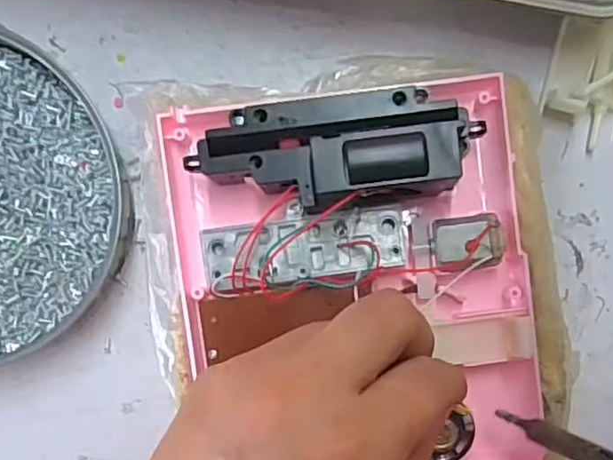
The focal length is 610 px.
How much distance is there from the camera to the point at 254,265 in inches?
9.33

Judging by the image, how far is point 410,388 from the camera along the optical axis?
177 mm

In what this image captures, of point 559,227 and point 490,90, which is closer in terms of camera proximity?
point 490,90

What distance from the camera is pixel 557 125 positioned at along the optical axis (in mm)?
269

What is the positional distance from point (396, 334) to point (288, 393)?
3.9 cm

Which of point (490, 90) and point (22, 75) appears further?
point (22, 75)

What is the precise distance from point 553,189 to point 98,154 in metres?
0.196

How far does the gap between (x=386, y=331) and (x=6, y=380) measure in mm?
193

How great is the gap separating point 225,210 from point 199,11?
0.305ft

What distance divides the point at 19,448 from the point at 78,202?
0.116 metres

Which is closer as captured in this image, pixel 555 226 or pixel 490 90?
pixel 490 90

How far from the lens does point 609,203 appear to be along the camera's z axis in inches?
10.40

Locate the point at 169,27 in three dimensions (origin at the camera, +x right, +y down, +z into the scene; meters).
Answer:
(-0.058, -0.085, 0.289)

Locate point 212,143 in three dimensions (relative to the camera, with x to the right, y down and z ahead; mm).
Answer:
(-33, -30, 231)

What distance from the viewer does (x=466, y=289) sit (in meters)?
0.241

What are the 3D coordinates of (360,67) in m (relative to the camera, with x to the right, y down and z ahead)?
(0.023, -0.063, 0.252)

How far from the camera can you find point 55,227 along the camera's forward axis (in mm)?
275

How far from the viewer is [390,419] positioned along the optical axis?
0.545ft

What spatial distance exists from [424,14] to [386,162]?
100 mm

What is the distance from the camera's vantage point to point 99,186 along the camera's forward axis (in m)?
0.268

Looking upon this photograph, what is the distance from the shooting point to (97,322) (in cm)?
27.9
